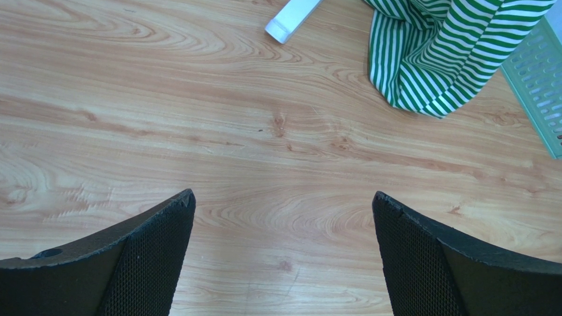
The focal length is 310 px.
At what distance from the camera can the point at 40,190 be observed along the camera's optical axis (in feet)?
1.00

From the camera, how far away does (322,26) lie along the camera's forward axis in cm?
43.2

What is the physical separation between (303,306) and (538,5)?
14.98 inches

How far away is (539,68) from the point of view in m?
0.47

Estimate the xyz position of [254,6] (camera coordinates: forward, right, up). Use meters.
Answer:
(0.409, -0.035, 0.203)

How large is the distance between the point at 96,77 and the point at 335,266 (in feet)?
1.16

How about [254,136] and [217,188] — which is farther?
[254,136]

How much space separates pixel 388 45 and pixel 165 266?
0.43 m

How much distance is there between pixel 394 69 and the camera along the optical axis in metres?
0.43

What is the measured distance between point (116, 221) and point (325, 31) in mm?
358

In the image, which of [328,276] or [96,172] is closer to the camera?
[96,172]

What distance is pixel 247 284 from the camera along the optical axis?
0.34 meters

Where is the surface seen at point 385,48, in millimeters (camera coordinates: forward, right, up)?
(438, 152, 159)

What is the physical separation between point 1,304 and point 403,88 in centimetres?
44.5

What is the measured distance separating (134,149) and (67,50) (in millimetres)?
133

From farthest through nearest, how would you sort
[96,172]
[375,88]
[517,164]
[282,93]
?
1. [517,164]
2. [375,88]
3. [282,93]
4. [96,172]

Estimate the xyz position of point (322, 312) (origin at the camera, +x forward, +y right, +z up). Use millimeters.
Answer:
(357, 50, -183)

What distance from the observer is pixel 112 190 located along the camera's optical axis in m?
0.32

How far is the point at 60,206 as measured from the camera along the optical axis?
0.31 metres

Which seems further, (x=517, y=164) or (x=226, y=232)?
(x=517, y=164)

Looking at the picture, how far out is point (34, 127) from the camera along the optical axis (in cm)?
31.4

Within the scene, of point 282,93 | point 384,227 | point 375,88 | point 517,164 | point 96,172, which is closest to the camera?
point 384,227

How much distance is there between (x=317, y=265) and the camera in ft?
1.20
